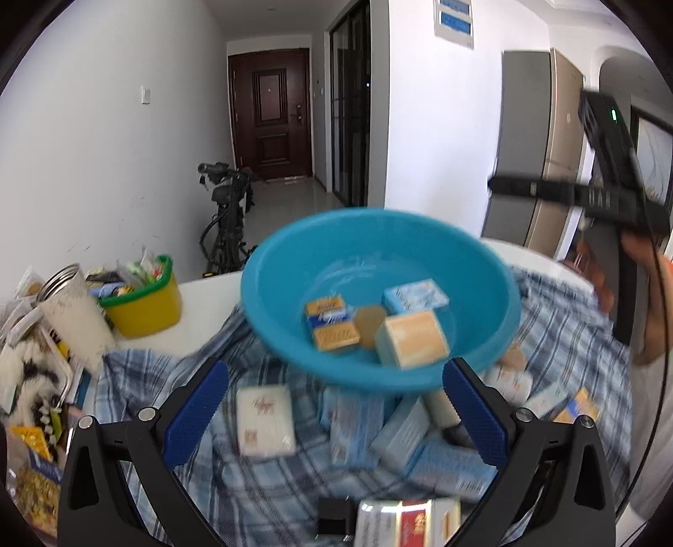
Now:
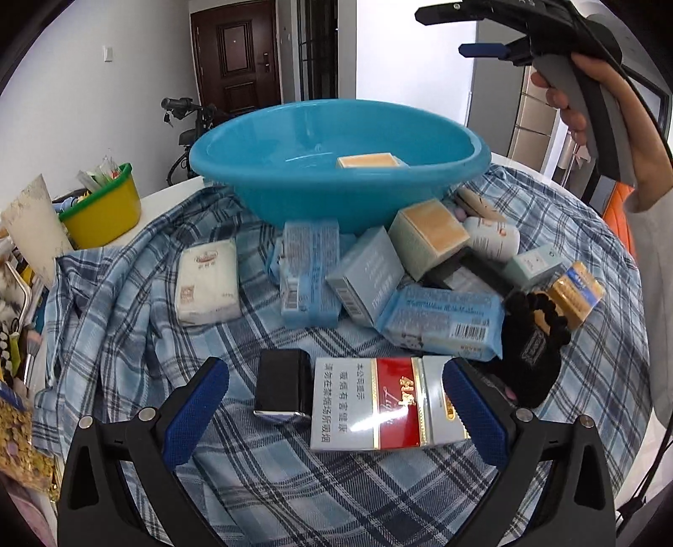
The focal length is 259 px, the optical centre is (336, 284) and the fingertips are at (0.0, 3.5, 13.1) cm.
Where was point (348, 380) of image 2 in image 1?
[381, 518]
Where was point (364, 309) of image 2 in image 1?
[397, 464]
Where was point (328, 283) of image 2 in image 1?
[372, 449]
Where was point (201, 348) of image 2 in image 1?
[263, 478]
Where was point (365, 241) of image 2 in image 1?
[404, 413]
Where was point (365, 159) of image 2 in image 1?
[410, 323]
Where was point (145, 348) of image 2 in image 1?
[213, 473]
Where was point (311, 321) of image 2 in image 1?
[355, 466]
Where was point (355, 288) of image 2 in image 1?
[392, 454]
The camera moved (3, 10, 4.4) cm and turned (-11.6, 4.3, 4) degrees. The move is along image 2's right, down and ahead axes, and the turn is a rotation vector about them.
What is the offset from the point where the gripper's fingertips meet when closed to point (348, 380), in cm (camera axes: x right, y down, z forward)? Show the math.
Same point in image 1: (381, 518)
Lens distortion: too large to triangulate
Depth by eye ≈ 13.6 cm
Right of the camera ≈ 0.7 cm
Down from the camera ≈ 5.3 cm
From the fingertips = (right, down, depth) - fingertips = (0.7, 5.3, 13.6) - (0.0, 3.5, 13.1) = (0.7, 1.8, 0.5) cm
Between the fingers? no
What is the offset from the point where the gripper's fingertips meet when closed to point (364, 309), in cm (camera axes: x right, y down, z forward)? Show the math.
Same point in image 1: (397, 464)
Lens distortion: too large to triangulate
Depth by eye ≈ 17.5 cm
Right of the camera = (x - centre x) · depth / focal length = (364 - 336) · 17.5 / 259 = 1.9 cm
Down from the camera = (y - centre y) · depth / focal length = (309 - 284) · 17.5 / 259 = 1.7 cm
From the fingertips = (right, down, depth) - fingertips = (1.9, 1.7, 17.5) - (0.0, 3.5, 13.1) = (1.9, -1.8, 4.4) cm
Between the fingers? no
